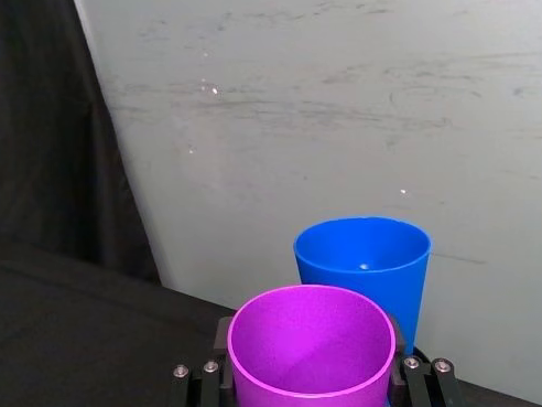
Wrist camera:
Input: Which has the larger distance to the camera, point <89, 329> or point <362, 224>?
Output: point <89, 329>
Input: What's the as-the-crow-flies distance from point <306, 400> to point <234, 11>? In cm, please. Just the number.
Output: 63.1
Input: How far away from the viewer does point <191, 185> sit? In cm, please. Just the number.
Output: 85.6
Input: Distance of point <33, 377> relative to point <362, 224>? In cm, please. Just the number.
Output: 35.2
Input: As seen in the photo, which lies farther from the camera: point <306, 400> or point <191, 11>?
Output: point <191, 11>
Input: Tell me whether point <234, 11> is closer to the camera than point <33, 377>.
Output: No.
